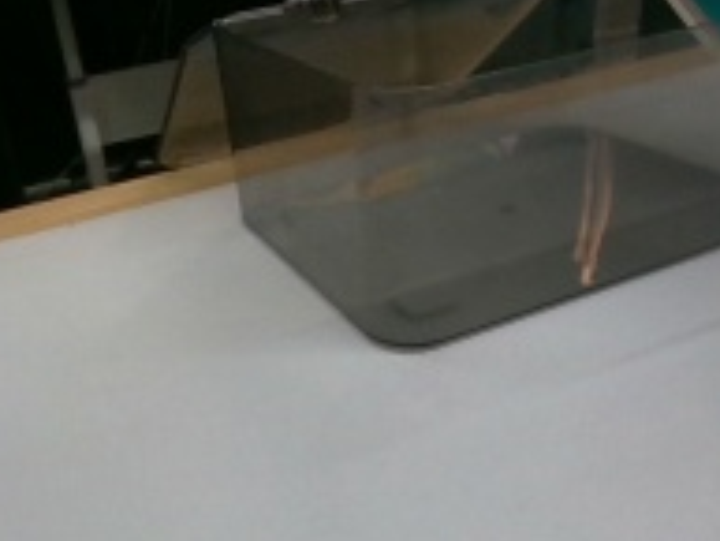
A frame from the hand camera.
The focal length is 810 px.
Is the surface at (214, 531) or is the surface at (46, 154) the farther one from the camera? the surface at (46, 154)
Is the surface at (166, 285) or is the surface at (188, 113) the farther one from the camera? the surface at (188, 113)
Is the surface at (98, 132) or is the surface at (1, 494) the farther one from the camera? the surface at (98, 132)
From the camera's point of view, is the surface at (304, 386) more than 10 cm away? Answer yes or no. yes
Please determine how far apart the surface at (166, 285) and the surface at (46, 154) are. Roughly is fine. 151 cm
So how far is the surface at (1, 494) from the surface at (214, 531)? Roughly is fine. 7 cm
